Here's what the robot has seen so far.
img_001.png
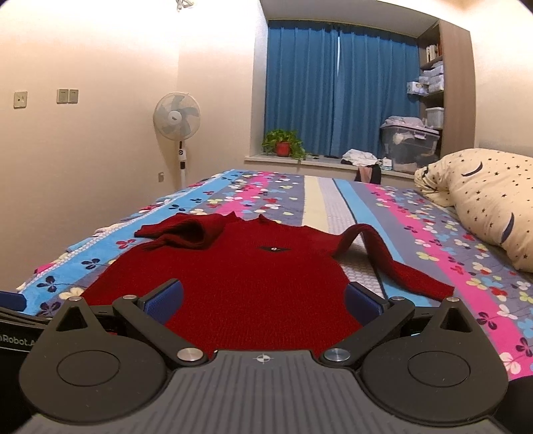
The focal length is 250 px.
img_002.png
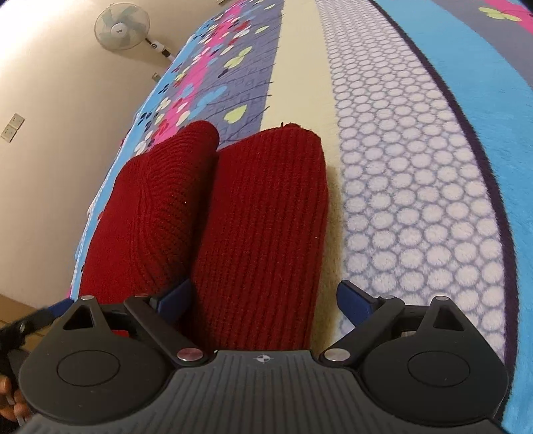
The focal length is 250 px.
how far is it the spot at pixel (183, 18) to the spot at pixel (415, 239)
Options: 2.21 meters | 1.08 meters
2.21 meters
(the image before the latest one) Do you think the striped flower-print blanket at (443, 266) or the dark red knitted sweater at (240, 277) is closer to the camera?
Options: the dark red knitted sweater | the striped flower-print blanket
the dark red knitted sweater
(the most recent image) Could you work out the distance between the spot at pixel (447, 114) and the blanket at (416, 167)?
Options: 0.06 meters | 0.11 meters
0.06 meters
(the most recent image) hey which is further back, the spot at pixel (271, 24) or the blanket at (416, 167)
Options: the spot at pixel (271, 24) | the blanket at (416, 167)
the spot at pixel (271, 24)
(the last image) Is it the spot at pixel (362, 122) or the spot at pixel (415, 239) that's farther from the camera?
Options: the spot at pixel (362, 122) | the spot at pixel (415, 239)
the spot at pixel (362, 122)
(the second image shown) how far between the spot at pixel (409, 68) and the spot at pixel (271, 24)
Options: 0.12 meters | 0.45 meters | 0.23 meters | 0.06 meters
0.45 meters
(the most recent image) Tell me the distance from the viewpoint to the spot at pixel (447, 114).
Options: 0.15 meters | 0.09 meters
0.15 meters
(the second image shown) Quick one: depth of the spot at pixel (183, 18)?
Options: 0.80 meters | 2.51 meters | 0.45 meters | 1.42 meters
1.42 meters
